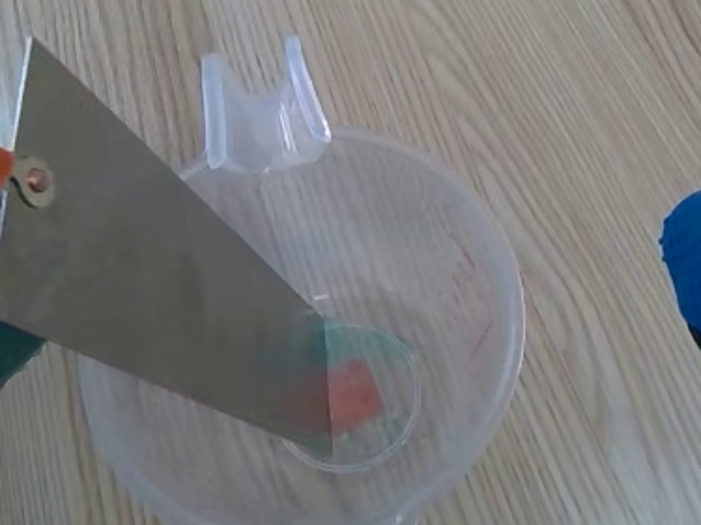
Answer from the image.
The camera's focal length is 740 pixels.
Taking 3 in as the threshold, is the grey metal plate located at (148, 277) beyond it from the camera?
Yes
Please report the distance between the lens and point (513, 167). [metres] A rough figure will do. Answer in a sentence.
The z-distance from the camera to point (513, 167) is 0.26 m.
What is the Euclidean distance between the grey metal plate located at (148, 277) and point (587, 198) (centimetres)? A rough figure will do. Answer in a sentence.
The segment joining the grey metal plate located at (148, 277) and point (587, 198) has a length of 18 cm.
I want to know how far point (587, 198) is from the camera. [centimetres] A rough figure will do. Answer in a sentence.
The distance between the lens and point (587, 198) is 26 cm.
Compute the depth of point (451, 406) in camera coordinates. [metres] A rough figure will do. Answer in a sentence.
Relative to the camera, point (451, 406) sits at a depth of 0.24 m.
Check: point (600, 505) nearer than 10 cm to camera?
No
